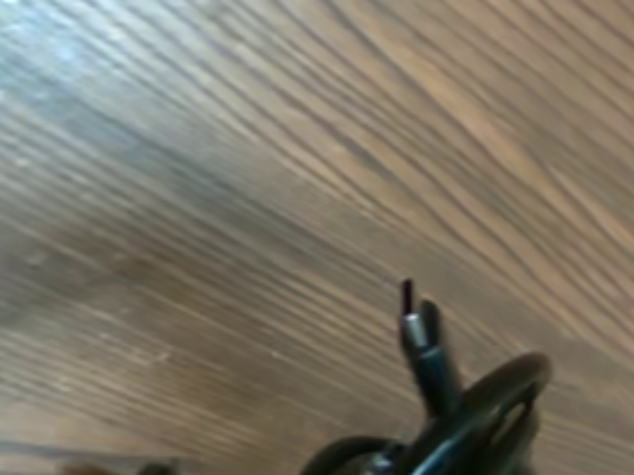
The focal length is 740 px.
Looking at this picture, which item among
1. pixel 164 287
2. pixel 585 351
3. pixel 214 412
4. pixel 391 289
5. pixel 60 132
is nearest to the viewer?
pixel 60 132

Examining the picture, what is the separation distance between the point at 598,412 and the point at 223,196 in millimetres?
234

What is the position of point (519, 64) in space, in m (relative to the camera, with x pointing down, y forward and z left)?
(-0.065, 0.284, -0.076)

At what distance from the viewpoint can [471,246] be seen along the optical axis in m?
0.297

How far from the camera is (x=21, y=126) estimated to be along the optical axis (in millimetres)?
203

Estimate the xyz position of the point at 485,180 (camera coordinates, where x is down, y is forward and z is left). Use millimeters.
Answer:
(-22, 291, -65)

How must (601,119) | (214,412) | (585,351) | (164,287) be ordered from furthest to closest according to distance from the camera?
1. (585,351)
2. (601,119)
3. (214,412)
4. (164,287)

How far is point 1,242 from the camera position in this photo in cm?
20.8

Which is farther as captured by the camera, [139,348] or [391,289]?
[391,289]

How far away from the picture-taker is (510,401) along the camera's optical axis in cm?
12.5

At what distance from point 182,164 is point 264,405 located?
0.315 feet

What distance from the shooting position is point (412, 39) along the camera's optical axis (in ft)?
0.846

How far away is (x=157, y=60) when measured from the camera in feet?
0.711

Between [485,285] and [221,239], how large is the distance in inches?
4.73

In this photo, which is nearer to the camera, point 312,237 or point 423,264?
point 312,237

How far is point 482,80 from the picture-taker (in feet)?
0.909

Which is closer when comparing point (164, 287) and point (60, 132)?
point (60, 132)

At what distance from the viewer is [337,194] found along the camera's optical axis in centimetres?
26.0

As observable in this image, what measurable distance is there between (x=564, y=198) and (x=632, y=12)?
0.259 ft

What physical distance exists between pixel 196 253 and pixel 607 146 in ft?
0.608

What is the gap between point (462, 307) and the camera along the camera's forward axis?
30.4 cm

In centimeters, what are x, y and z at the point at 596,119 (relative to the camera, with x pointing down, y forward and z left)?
(-4.9, 31.2, -11.5)

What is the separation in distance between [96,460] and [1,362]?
1.94 inches
